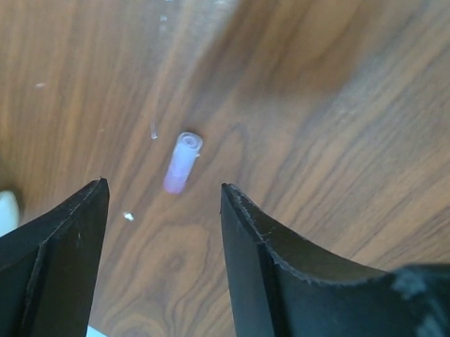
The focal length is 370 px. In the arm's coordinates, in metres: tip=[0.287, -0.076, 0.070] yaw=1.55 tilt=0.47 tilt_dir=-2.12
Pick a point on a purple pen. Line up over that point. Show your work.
Purple pen: pixel (189, 144)
Spot straight below the gripper: (209, 119)
Offset right in the picture ~ -0.009 m
Offset up in the picture ~ -0.014 m
Picture right, in the arm's axes = (cos(yaw), sin(yaw)) = (cos(1.55), sin(1.55)) = (0.021, 1.000)
Picture up, in the arm's axes = (-sin(yaw), cos(yaw)) = (-1.000, 0.021)
Move = offset right * picture right + offset up * picture up = -0.009 * (0.021, 1.000) + (-0.014) * (-1.000, 0.021) = (0.014, -0.009) m
New position = tip + move = (0.287, -0.076) + (0.014, -0.009) = (0.301, -0.085) m
Length of the move = sqrt(0.014**2 + (-0.009)**2) = 0.017 m
Lined up already (within 0.02 m)? 0.017 < 0.02, so yes
